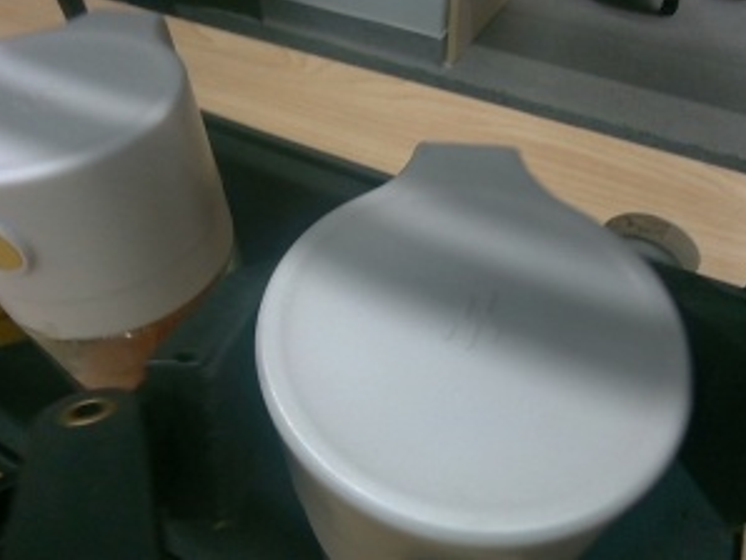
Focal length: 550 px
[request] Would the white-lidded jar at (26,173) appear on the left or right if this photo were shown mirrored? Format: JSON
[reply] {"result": "right"}
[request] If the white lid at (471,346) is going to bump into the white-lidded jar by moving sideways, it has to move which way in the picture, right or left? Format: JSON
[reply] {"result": "left"}
